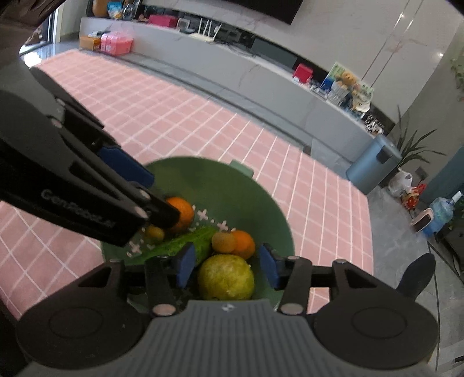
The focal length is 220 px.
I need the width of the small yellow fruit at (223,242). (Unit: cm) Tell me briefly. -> To fit around the small yellow fruit at (223,242), the fingers should spread 2.6 cm.
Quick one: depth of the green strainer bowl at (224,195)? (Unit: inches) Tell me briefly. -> The green strainer bowl at (224,195) appears at a camera distance of 11.0 in.
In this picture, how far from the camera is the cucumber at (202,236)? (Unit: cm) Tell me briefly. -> Relative to the camera, the cucumber at (202,236) sits at a depth of 23.1 cm.
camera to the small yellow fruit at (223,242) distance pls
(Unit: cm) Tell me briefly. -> The depth of the small yellow fruit at (223,242) is 22.2 cm.
